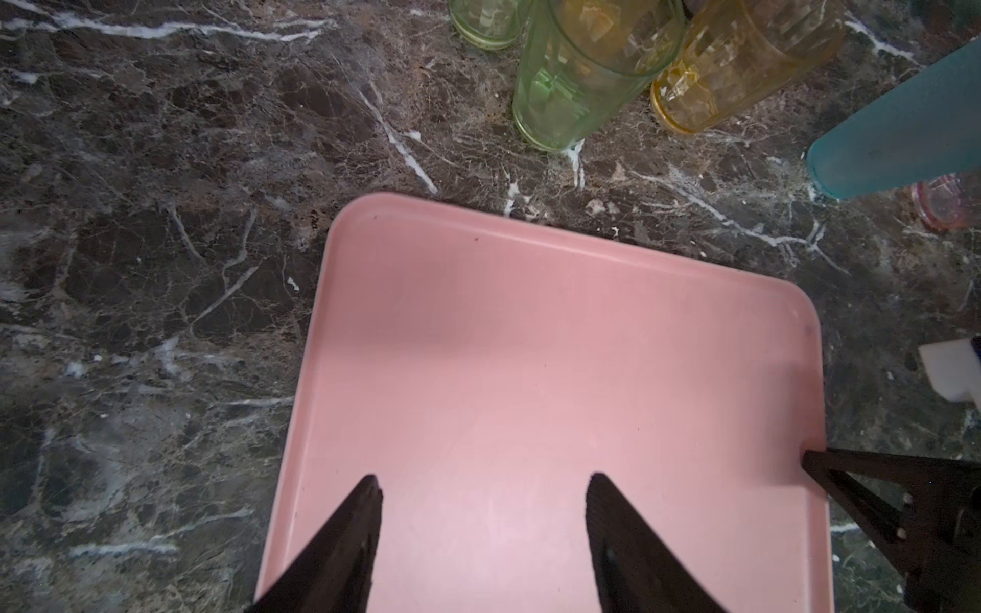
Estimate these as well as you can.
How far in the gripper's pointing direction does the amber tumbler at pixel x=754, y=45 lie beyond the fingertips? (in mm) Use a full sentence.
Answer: Along the gripper's pointing direction, the amber tumbler at pixel x=754, y=45 lies ahead of the fingertips by 186 millimeters.
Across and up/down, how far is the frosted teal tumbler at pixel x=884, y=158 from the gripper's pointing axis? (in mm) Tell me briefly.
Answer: Shift 322 millimeters right and 56 millimeters up.
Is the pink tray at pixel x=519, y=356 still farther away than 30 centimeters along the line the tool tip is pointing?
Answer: no
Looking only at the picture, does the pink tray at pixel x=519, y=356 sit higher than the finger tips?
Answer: Yes.
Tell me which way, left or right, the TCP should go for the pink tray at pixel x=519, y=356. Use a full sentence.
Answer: The pink tray at pixel x=519, y=356 lies to the gripper's right.
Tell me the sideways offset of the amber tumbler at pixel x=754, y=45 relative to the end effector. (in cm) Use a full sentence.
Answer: Measured left/right from the fingertips, the amber tumbler at pixel x=754, y=45 sits 16.9 centimeters right.
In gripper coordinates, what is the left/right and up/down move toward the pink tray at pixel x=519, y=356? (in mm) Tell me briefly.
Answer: The gripper should go 29 millimeters right and 53 millimeters down.
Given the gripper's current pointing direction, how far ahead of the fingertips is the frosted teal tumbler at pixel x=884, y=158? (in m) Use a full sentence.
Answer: To be level with the frosted teal tumbler at pixel x=884, y=158, the gripper must still advance 0.222 meters.
